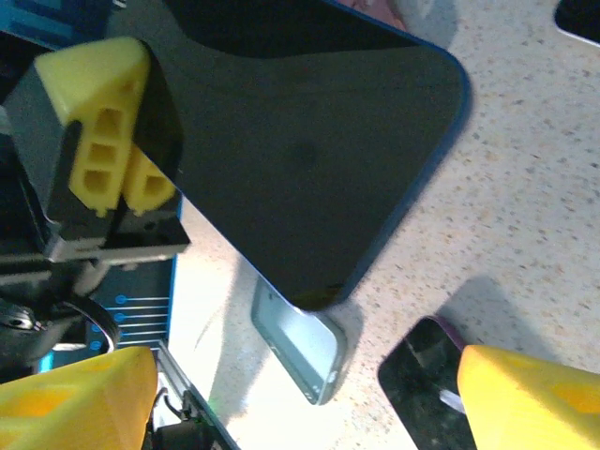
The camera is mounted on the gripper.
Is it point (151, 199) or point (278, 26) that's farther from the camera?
Point (151, 199).
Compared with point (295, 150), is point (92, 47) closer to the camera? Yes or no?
No.
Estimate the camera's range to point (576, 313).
170 mm.
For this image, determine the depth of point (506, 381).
73 mm.
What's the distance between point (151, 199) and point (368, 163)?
114 mm.
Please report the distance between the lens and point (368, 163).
82 mm.
